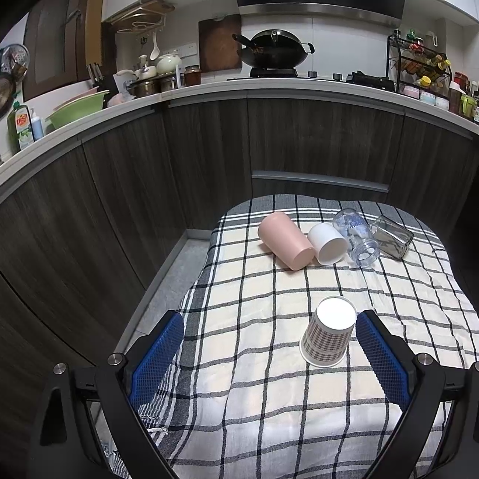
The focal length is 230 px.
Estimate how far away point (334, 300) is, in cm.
26.8
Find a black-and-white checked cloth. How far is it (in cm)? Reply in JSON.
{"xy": [238, 406], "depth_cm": 23.9}
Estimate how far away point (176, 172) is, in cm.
95.2
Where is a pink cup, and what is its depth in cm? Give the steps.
Position in the image: (279, 233)
Endpoints: (265, 217), (306, 264)
Apparent size = sqrt((306 - 265)^2 + (264 - 217)^2) = 62 px
Actual size: about 11.9 cm
Depth = focal length * actual size / apparent size = 230 * 11.9 / 62 = 44.1 cm
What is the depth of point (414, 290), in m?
0.378
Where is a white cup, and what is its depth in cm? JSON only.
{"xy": [330, 245], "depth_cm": 40.8}
